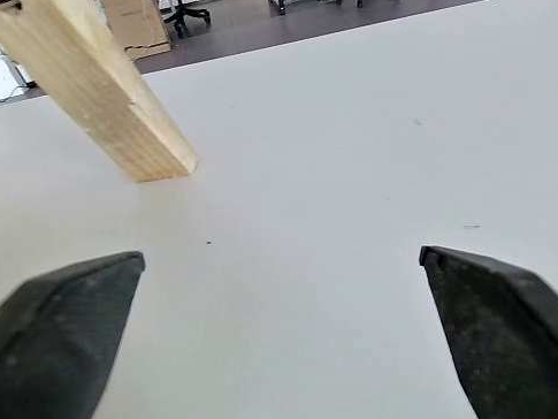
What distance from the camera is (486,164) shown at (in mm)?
168

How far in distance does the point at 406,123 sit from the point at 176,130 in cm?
13.2

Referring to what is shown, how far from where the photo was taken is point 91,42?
150mm

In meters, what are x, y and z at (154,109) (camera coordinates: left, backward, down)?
(0.063, -0.183, -0.051)

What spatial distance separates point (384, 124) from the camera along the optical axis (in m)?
0.205

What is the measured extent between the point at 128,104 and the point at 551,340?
0.582 ft

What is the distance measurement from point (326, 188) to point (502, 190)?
0.262 ft

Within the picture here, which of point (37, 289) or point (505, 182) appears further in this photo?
point (505, 182)

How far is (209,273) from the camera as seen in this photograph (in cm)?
14.6

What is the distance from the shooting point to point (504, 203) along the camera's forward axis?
149 millimetres

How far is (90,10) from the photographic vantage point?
0.152 m

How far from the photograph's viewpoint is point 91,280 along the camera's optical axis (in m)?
0.076

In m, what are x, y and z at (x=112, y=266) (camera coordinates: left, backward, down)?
(0.041, -0.087, 0.014)

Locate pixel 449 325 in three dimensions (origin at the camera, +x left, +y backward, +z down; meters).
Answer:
(-0.041, -0.082, 0.028)

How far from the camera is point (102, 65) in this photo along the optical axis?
0.510ft

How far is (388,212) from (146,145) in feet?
0.421

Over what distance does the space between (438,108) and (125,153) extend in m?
0.181

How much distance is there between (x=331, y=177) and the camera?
18.0 centimetres

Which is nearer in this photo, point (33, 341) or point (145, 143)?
point (33, 341)

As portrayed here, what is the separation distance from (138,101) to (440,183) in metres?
0.149
